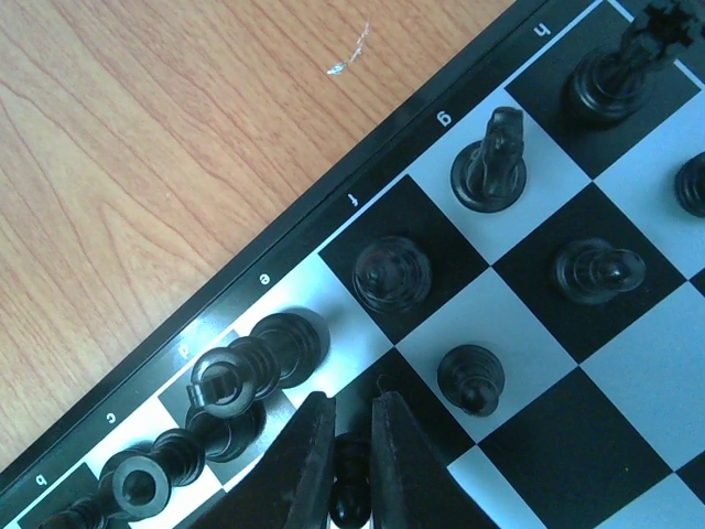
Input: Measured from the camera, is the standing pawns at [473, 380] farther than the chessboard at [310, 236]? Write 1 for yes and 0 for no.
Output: 0
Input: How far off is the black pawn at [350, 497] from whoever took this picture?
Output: about 0.085 meters
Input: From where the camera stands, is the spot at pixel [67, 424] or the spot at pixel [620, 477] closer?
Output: the spot at pixel [620, 477]
